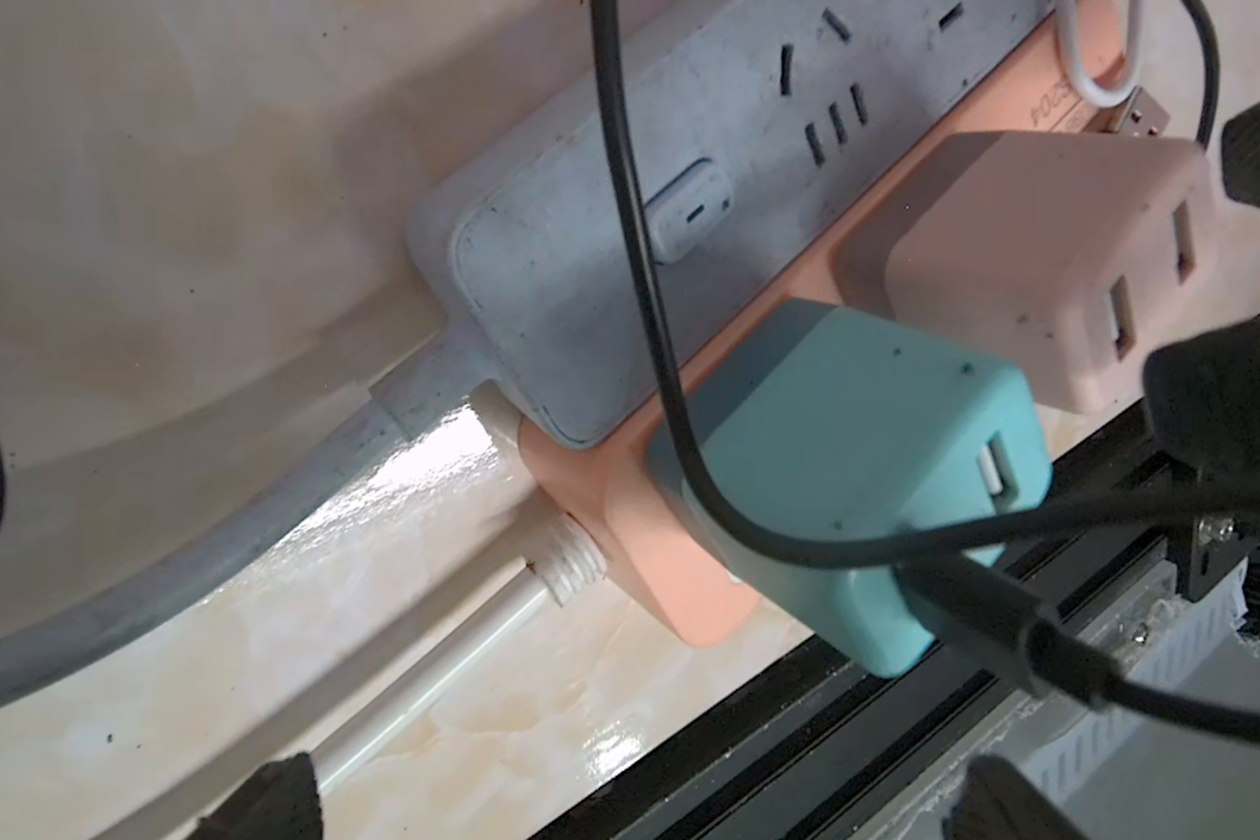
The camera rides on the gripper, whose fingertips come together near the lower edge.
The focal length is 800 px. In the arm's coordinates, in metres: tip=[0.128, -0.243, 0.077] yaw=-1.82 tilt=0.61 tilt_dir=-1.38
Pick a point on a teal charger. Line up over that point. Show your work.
Teal charger: at (865, 428)
Going straight down, the gripper lands at: (430, 582)
Offset right in the image ~ 0.041 m
Offset up in the image ~ 0.037 m
Image right, in the arm's axes = (cos(yaw), sin(yaw)) = (cos(-1.82), sin(-1.82)) = (-0.247, -0.969)
Image up, in the arm's axes = (-sin(yaw), cos(yaw)) = (0.969, -0.247)
Move = offset right * image right + offset up * image up = 0.041 * (-0.247, -0.969) + 0.037 * (0.969, -0.247) = (0.026, -0.049) m
Target = tip + move = (0.128, -0.243) + (0.026, -0.049) = (0.154, -0.292) m
Distance to move = sqrt(0.026**2 + (-0.049)**2) = 0.055 m
Lined up already (within 0.02 m)? 0.055 >= 0.02, so no
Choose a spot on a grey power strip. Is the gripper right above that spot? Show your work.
Grey power strip: at (833, 41)
Going straight down, the gripper lands at: (430, 582)
Offset right in the image ~ 0.068 m
Offset up in the image ~ 0.091 m
Image right, in the arm's axes = (cos(yaw), sin(yaw)) = (cos(-1.82), sin(-1.82)) = (-0.247, -0.969)
Image up, in the arm's axes = (-sin(yaw), cos(yaw)) = (0.969, -0.247)
Move = offset right * image right + offset up * image up = 0.068 * (-0.247, -0.969) + 0.091 * (0.969, -0.247) = (0.071, -0.088) m
Target = tip + move = (0.128, -0.243) + (0.071, -0.088) = (0.199, -0.331) m
Distance to move = sqrt(0.071**2 + (-0.088)**2) = 0.113 m
Lined up (within 0.02 m)? 0.113 >= 0.02, so no
